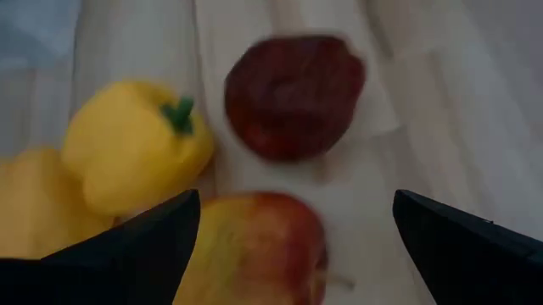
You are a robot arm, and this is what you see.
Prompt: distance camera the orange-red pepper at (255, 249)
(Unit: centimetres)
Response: Roughly 11.4 centimetres.

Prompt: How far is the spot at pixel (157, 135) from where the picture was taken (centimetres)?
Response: Roughly 15.4 centimetres.

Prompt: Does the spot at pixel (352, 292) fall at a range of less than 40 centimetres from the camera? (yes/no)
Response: Yes.

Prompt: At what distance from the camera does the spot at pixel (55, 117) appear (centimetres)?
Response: Roughly 26.5 centimetres.

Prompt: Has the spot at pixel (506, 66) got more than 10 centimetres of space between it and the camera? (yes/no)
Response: Yes.

